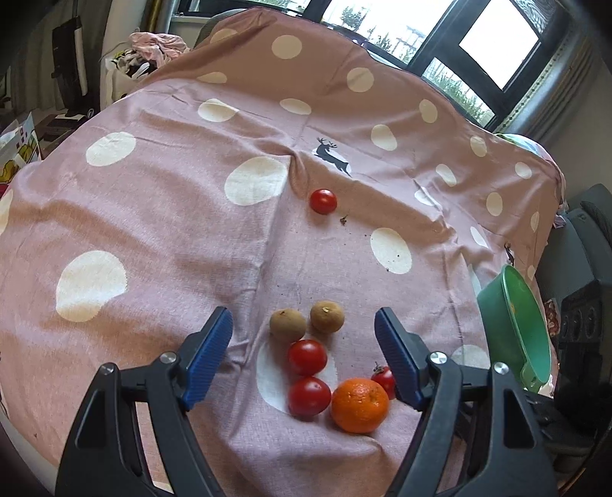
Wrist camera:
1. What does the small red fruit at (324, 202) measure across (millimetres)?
Roughly 31 millimetres.
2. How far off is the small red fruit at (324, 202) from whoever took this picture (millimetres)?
Somewhere near 255 millimetres.
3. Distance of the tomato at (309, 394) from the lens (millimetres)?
Its depth is about 129 millimetres.
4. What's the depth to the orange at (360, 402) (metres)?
Depth: 0.124 metres.
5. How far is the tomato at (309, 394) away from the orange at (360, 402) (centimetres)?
I'd say 3.3 centimetres.
